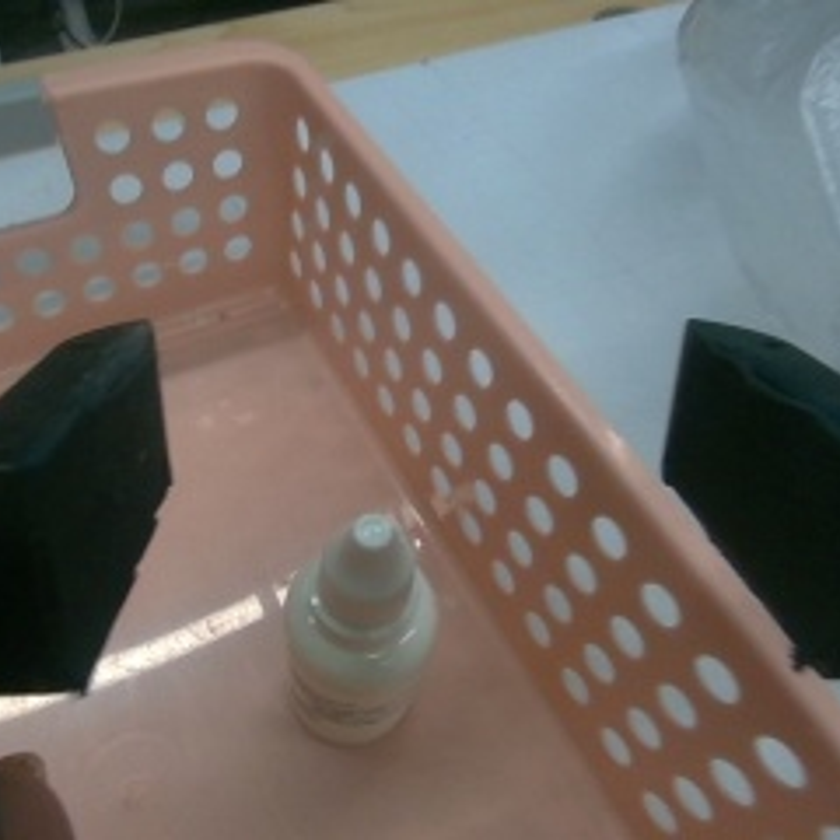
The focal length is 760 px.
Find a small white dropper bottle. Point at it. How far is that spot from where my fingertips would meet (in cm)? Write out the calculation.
Where the fingertips would meet: pixel (412, 388), depth ≈ 10.8 cm
Small white dropper bottle: pixel (358, 600), depth ≈ 12.8 cm
Forward = object depth − fingertip depth = 12.8 − 10.8 = 2.0 cm
Right of the fingertips ≈ -0.8 cm
Down from the fingertips ≈ 3.5 cm
Distance = √(forward² + right² + down²) = √(2.0² + (-0.8)² + 3.5²) = 4.1 cm
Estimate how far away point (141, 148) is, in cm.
20.3
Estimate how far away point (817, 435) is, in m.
0.079
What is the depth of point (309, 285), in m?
0.237
